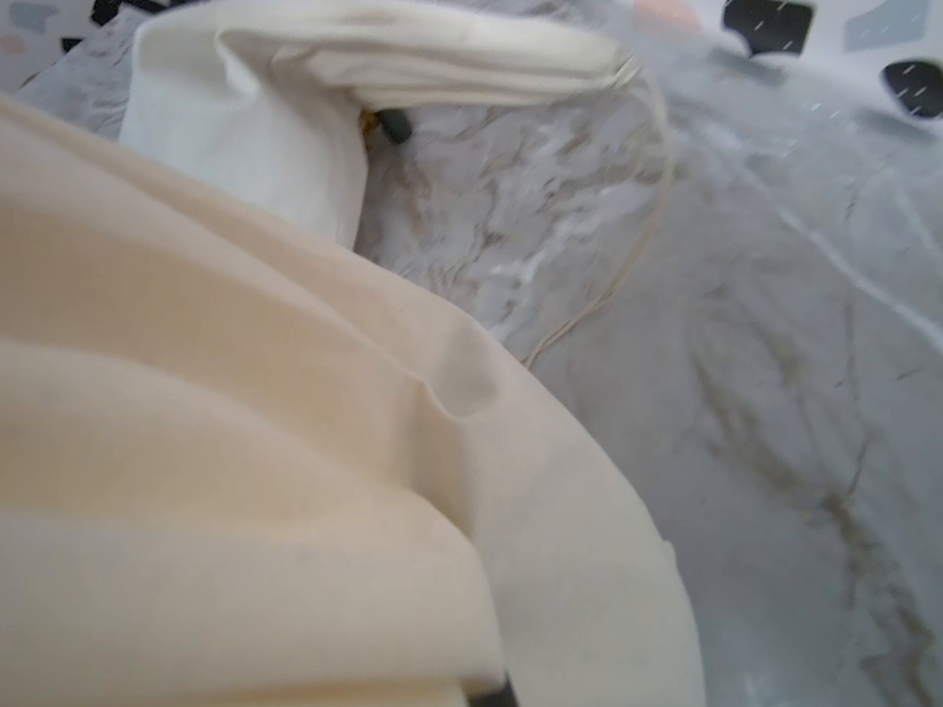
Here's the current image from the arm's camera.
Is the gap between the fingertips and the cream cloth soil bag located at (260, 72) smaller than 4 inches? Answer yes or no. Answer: No.
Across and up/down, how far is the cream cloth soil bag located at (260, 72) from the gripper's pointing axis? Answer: Left 3.2 inches, up 3.9 inches.
